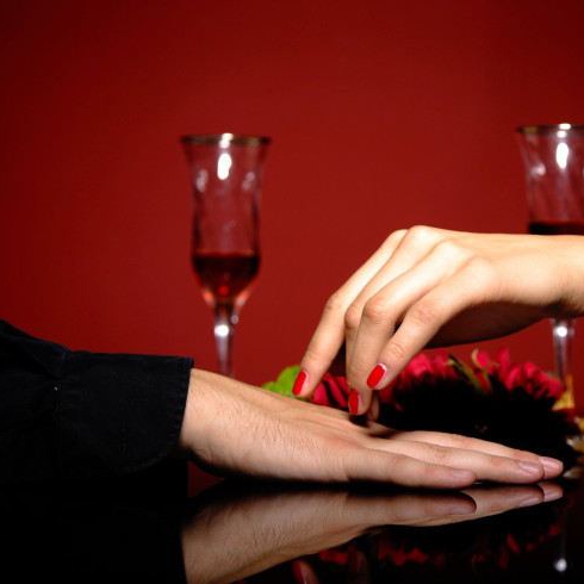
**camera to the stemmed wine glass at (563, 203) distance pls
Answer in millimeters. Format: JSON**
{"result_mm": 1075}

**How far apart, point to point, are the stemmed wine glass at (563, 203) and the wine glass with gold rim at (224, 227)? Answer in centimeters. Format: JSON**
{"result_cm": 26.1}

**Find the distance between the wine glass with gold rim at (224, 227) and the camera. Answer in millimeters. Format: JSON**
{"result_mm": 1097}

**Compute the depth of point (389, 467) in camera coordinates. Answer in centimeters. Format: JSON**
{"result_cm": 82.3}

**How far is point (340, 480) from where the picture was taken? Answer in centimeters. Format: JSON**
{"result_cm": 83.8}

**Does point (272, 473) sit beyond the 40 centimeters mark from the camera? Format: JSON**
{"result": true}

